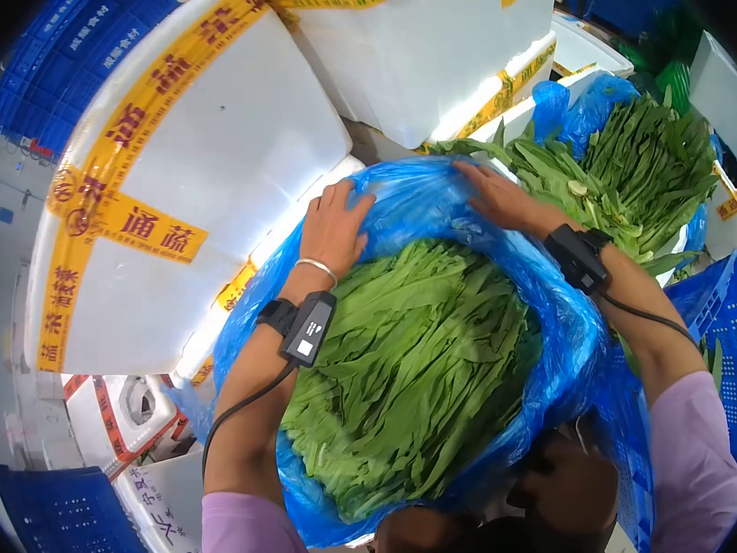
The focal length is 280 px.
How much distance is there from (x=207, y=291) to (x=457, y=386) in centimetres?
42.7

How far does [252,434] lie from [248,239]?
314 millimetres

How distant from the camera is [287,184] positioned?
1.313ft

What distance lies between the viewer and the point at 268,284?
0.395 m

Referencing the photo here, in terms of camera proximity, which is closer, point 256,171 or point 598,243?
point 598,243

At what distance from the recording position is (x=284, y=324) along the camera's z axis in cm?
27.8

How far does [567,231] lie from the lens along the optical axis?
22.4 centimetres

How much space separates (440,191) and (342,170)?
16.8 cm

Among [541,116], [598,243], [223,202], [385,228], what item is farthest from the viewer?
[541,116]

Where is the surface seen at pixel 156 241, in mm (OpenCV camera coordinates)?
(-268, -50, 285)

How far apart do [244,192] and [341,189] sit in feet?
0.429

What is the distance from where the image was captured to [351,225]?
1.146 ft

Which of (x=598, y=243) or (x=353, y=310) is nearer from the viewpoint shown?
(x=598, y=243)

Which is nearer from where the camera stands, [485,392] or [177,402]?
[485,392]

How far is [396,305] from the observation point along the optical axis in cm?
39.9

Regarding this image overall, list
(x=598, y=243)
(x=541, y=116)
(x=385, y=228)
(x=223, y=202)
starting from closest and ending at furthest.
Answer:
(x=598, y=243)
(x=223, y=202)
(x=385, y=228)
(x=541, y=116)

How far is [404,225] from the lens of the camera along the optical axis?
1.342 feet

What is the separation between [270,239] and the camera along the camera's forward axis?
470 millimetres

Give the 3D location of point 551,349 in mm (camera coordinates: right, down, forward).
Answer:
(267, 102, 341)

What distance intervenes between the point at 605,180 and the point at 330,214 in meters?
0.618

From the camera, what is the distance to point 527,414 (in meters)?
0.311

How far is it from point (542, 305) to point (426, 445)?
26.7cm

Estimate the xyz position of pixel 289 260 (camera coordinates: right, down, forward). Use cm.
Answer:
(-11.3, -2.3, 39.4)
